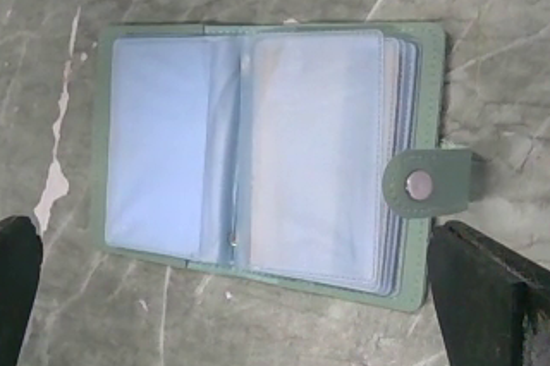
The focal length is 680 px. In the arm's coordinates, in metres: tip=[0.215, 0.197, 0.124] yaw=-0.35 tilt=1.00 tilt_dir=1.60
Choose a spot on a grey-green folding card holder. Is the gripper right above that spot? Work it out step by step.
Grey-green folding card holder: at (427, 179)
Spot straight below the gripper: (389, 203)
Error right in the image ~ 0.012 m
Error up in the image ~ 0.009 m
Image right, in the arm's axes = (cos(yaw), sin(yaw)) = (cos(-0.35), sin(-0.35)) = (0.939, -0.343)
Image up, in the arm's axes = (-sin(yaw), cos(yaw)) = (0.343, 0.939)
Move = error right * image right + error up * image up = 0.012 * (0.939, -0.343) + 0.009 * (0.343, 0.939) = (0.014, 0.004) m
Target = tip + move = (0.215, 0.197) + (0.014, 0.004) = (0.229, 0.201) m
Length of the move = sqrt(0.014**2 + 0.004**2) = 0.015 m
Lined up (within 0.02 m)? 0.015 < 0.02, so yes
